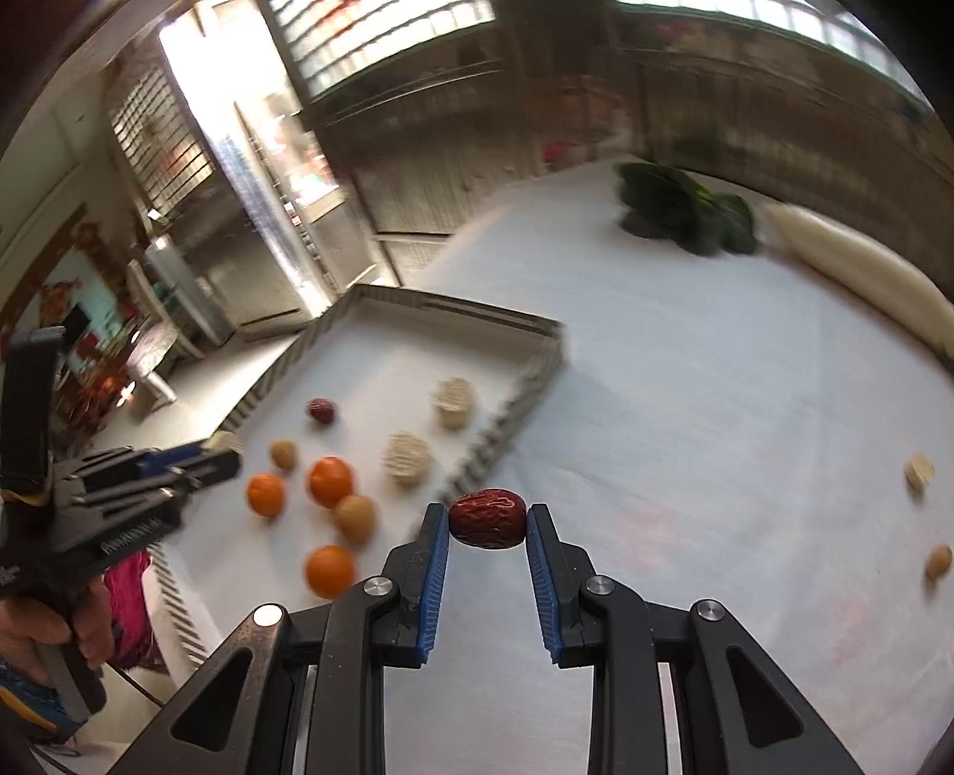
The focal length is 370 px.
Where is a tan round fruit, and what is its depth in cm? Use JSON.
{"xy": [356, 515], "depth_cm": 19.9}
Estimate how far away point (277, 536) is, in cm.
22.9
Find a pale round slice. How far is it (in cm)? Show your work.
Location: (409, 453)
Edge pixels: (399, 483), (415, 435)
Size in the image = √((415 - 399)² + (483 - 435)²) = 51 px
Actual size ≈ 3.1 cm
Depth = focal length × actual size / size in the image = 370 × 3.1 / 51 = 22.5 cm
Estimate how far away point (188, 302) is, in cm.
183.4
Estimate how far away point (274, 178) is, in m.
1.280
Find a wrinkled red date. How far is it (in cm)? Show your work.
Location: (488, 517)
Edge pixels: (487, 489), (487, 548)
Size in the image = 548 - 489 = 59 px
Actual size ≈ 2.1 cm
Depth = focal length × actual size / size in the image = 370 × 2.1 / 59 = 13.2 cm
